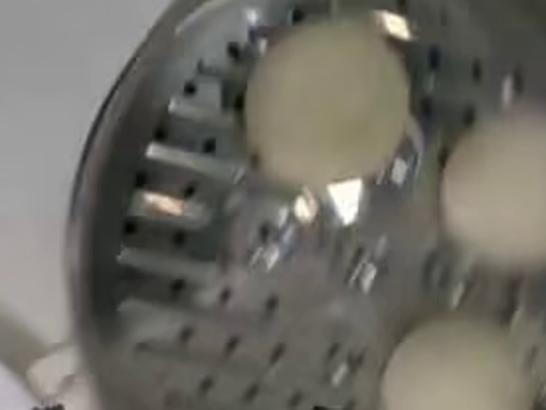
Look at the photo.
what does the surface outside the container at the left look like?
plain, pale grey-white

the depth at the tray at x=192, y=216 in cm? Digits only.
31.2

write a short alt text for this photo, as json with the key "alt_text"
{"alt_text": "blurry close-up of pale round items in a shiny metal pan with small holes"}

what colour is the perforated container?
silver grey

